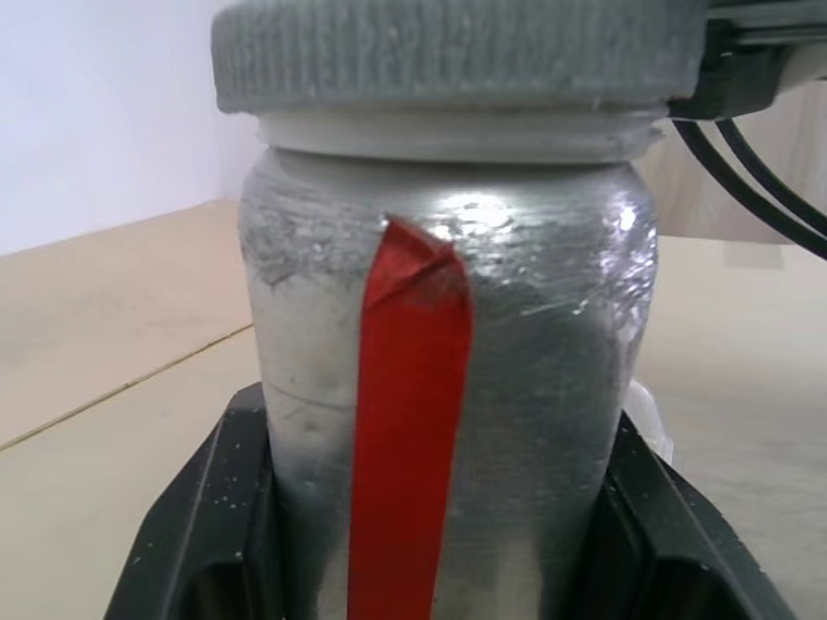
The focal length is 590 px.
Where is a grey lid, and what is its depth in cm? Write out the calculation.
Pixel: (285, 52)
Opposite edges: (213, 56), (699, 56)
Size in pixels = 699 - 213 = 486 px
True size ≈ 4.8 cm
Distance from the camera = focal length × true size / size in pixels = 590 × 4.8 / 486 = 5.8 cm
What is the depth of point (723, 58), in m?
0.10
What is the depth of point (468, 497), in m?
0.06
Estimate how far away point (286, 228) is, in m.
0.06
